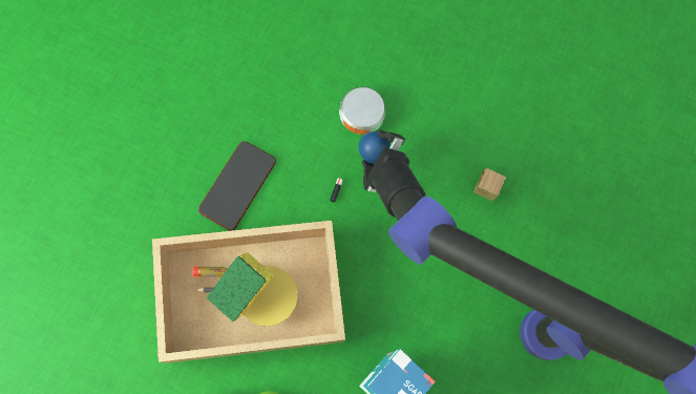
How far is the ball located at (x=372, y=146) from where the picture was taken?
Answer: 1.24 m
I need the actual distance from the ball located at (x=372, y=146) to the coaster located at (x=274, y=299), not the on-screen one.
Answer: 0.31 m
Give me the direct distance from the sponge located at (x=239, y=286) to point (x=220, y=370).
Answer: 0.17 m
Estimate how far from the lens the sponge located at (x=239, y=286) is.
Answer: 1.18 m
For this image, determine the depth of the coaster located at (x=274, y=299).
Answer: 1.23 m
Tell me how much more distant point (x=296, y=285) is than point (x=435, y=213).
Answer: 0.22 m
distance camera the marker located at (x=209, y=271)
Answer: 1.23 m
